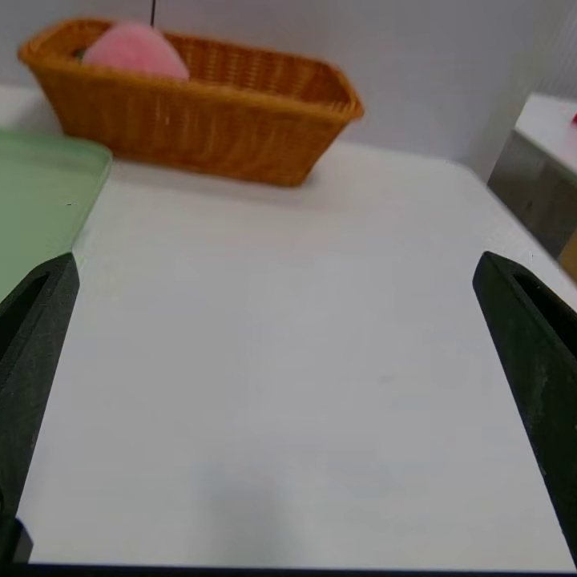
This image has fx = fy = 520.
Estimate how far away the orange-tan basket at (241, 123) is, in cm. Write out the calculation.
Real span ≈ 25.3 cm
Edges: (35, 75), (341, 130)
Span in pixels = √((341 - 35)² + (130 - 75)²) = 311 px
Distance = focal length × real span / span in pixels = 520 × 25.3 / 311 = 42.3 cm
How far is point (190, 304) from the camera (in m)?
0.321
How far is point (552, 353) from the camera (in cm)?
9.0
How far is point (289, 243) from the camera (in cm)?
40.1
